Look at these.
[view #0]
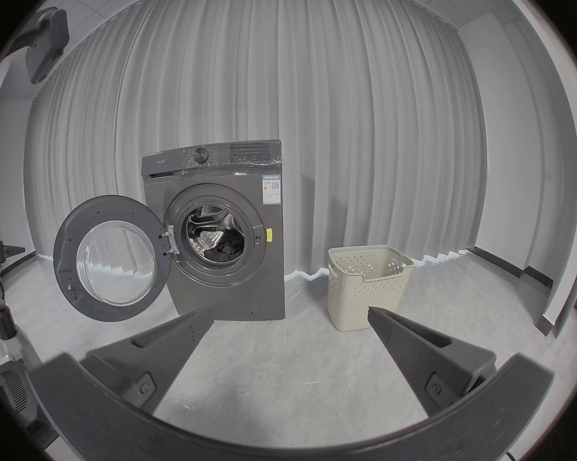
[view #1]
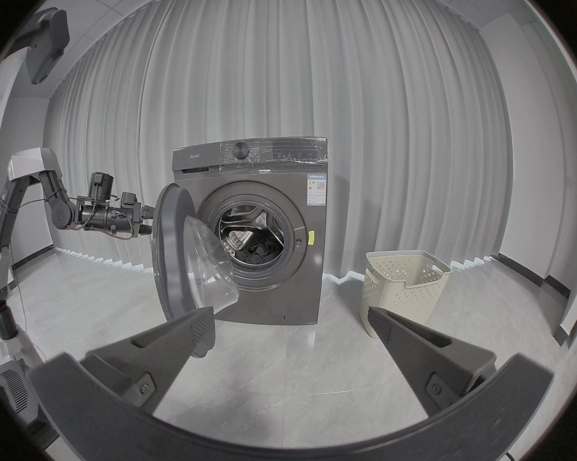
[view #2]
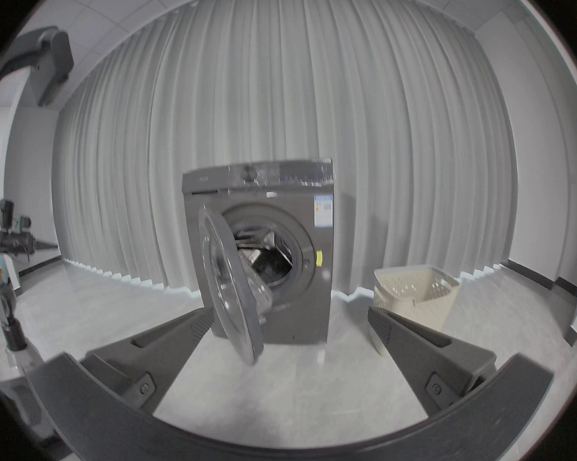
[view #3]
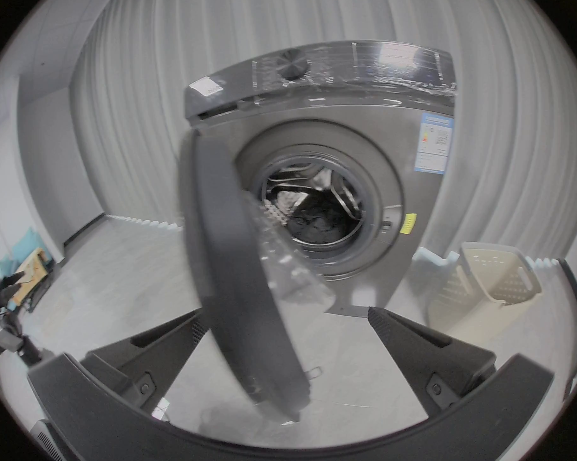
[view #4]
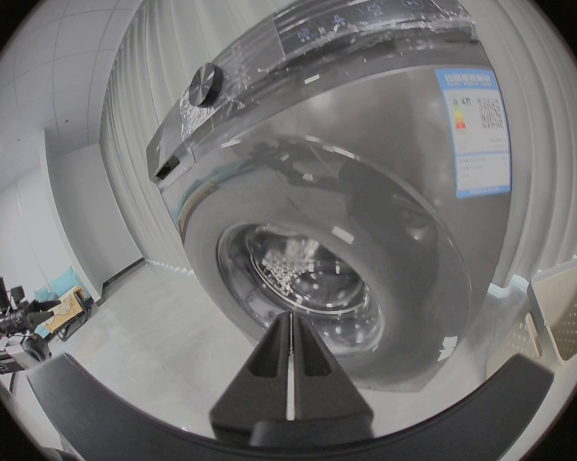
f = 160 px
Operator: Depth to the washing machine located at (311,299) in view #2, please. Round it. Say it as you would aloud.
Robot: twenty-six inches
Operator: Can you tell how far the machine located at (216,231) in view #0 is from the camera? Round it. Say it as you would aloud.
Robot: thirty-seven inches
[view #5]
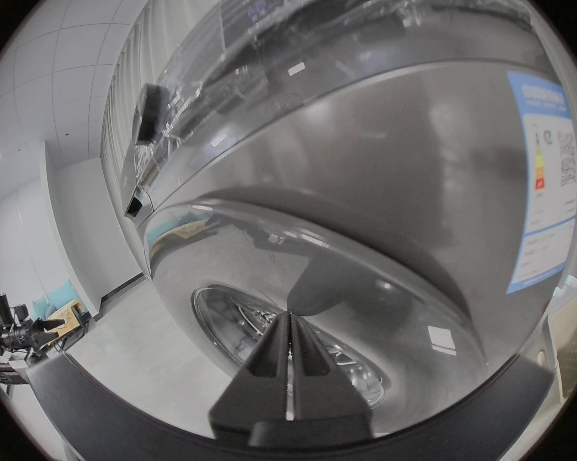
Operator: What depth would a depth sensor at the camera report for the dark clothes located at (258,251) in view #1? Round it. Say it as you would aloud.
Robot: thirty-one inches
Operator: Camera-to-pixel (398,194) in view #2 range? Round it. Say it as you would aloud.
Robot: thirty-seven inches
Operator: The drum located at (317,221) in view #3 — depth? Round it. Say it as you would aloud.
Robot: twenty-three inches
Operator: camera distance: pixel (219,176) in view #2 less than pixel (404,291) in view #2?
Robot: yes
